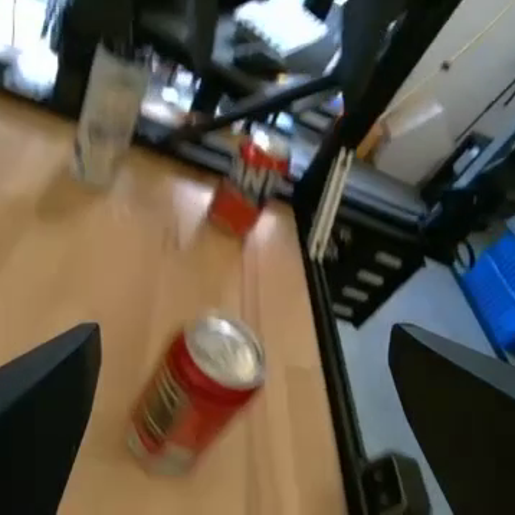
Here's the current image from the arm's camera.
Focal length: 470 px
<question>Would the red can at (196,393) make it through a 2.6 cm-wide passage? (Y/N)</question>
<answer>N</answer>
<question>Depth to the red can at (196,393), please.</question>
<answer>Somewhere near 11 in.</answer>
